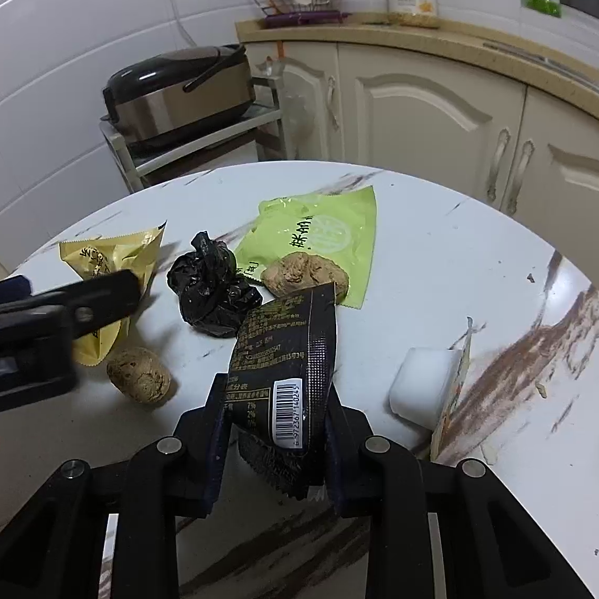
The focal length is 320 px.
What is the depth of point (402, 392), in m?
0.109
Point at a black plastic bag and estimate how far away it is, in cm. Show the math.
Location: (215, 298)
Edges: (186, 321), (235, 261)
Span in the image = √((235 − 186)² + (321 − 261)²) = 77 px
Actual span ≈ 3.5 cm
Depth = focal length × actual span ÷ span in the image = 320 × 3.5 ÷ 77 = 14.5 cm
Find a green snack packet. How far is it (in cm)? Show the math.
Location: (332, 226)
Edges: (256, 219), (373, 249)
Span in the image = √((373 − 256)² + (249 − 219)²) = 121 px
Actual span ≈ 6.8 cm
Depth = focal length × actual span ÷ span in the image = 320 × 6.8 ÷ 121 = 18.0 cm
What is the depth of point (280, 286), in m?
0.148
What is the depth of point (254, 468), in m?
0.102
